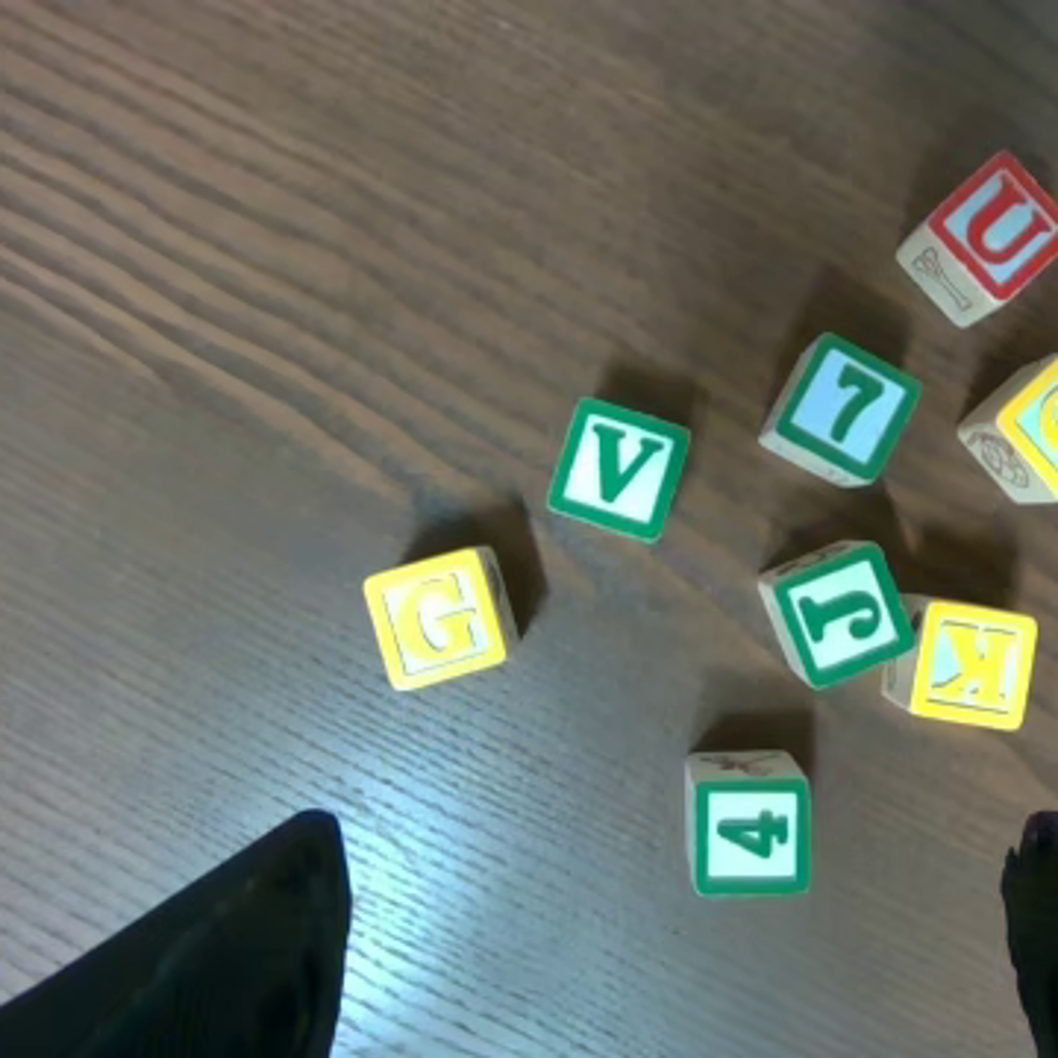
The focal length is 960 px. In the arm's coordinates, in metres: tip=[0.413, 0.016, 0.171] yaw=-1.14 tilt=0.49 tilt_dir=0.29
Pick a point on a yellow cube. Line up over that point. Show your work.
Yellow cube: at (439, 598)
Where the gripper would land: (620, 664)
Error right in the picture ≈ -0.046 m
Error up in the picture ≈ 0.019 m
Picture right, in the arm's axes = (cos(yaw), sin(yaw)) = (cos(-1.14), sin(-1.14)) = (0.418, -0.909)
Picture up, in the arm's axes = (-sin(yaw), cos(yaw)) = (0.909, 0.418)
Move = error right × picture right + error up × picture up = -0.046 × (0.418, -0.909) + 0.019 × (0.909, 0.418) = (-0.002, 0.050) m
Goal = tip + move = (0.413, 0.016) + (-0.002, 0.050) = (0.411, 0.066) m
Length of the move = √((-0.002)² + 0.050²) = 0.050 m
Lined up to begin with (within 0.02 m)? 0.050 ≥ 0.02, so no
